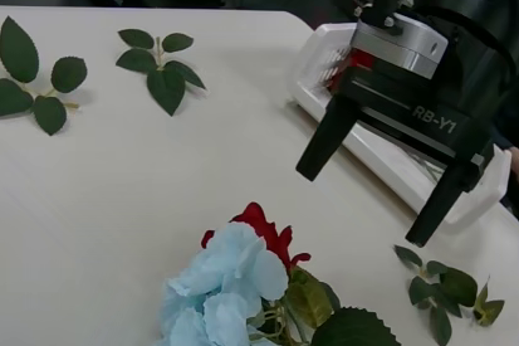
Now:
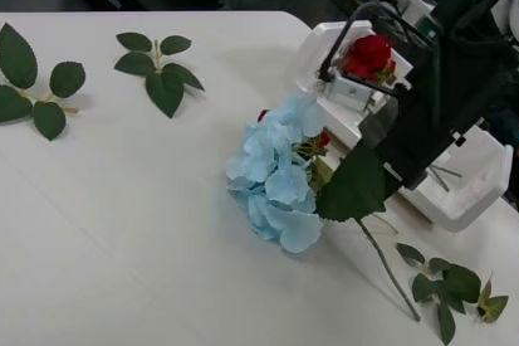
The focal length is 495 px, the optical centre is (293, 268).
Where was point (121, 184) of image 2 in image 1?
[121, 180]
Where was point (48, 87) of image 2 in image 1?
[49, 82]
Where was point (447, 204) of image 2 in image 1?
hidden
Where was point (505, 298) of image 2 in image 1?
[501, 303]
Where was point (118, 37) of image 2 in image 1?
[120, 33]
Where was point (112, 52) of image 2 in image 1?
[114, 48]
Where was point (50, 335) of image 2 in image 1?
[48, 330]
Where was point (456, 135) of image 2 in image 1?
moved
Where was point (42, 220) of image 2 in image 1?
[41, 215]
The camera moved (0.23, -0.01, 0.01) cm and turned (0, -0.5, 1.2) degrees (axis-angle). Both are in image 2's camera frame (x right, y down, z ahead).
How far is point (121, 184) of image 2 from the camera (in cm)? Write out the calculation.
Match in image 1: (121, 180)
Lens distortion: small
With the camera's turn undone = (121, 180) rotated by (0, 0.5, -1.2) degrees = (124, 184)
Shift in x = 124 - 121 = 3 px, too small to triangulate
Depth ≈ 45.2 cm
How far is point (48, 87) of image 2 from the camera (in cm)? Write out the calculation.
Match in image 1: (49, 82)
Lens distortion: small
With the camera's turn undone = (49, 82) rotated by (0, 0.5, -1.2) degrees = (51, 88)
Shift in x = 51 - 48 = 3 px, too small to triangulate
Depth ≈ 47.7 cm
